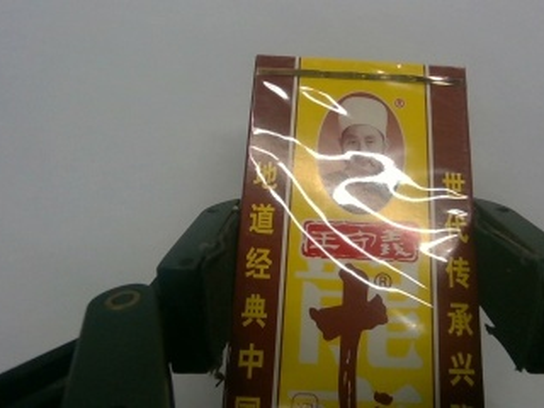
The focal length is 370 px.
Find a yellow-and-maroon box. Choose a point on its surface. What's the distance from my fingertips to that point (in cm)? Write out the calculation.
Where the fingertips would meet: pixel (349, 225), depth ≈ 11.2 cm
Yellow-and-maroon box: pixel (354, 335), depth ≈ 8.0 cm
Ahead = object depth - fingertip depth = 8.0 - 11.2 = -3.2 cm
Right of the fingertips ≈ -0.1 cm
Down from the fingertips ≈ 2.2 cm
Distance = √(ahead² + right² + down²) = √((-3.2)² + (-0.1)² + 2.2²) = 3.9 cm
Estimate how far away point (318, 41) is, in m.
0.161
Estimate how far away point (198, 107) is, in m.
0.151
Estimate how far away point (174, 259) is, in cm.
6.9
